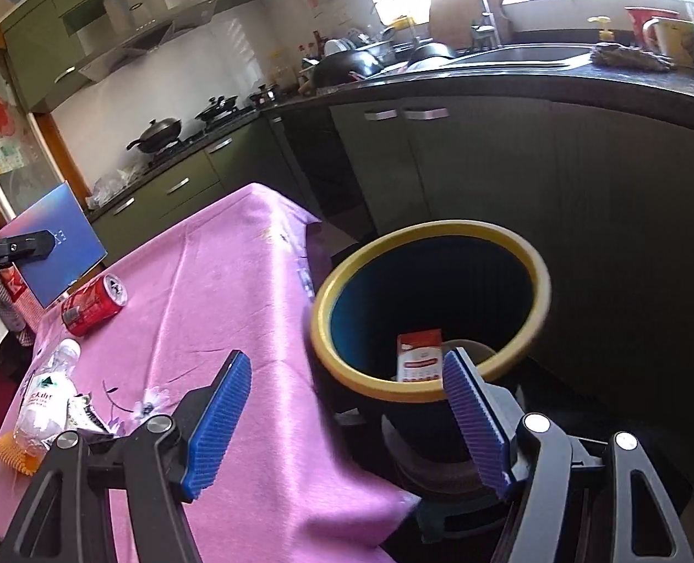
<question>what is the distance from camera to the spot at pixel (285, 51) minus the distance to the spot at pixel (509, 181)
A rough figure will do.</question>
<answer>143 centimeters.</answer>
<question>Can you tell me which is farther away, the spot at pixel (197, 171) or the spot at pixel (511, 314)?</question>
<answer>The spot at pixel (197, 171).</answer>
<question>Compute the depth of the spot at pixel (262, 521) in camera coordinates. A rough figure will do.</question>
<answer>15 centimeters.</answer>
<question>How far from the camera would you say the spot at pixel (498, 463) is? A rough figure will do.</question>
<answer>7 centimeters.</answer>
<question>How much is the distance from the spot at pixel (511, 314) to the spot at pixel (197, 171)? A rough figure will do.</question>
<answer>180 centimeters.</answer>
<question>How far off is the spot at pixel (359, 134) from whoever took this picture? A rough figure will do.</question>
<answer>95 centimeters.</answer>
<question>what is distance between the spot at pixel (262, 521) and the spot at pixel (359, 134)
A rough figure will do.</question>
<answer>99 centimeters.</answer>
